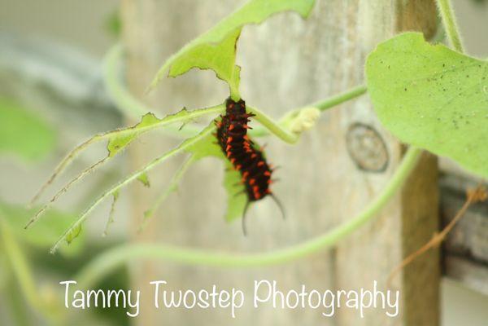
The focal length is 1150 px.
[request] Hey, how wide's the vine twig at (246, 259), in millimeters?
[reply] 5 mm
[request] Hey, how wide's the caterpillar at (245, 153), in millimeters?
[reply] 10 mm
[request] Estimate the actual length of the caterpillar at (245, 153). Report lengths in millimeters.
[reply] 37 mm
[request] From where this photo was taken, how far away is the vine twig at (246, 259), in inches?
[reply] 16.4 in
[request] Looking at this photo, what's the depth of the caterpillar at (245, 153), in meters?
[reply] 0.324 m
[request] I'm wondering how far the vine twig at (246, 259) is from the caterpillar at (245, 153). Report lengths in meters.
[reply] 0.102 m
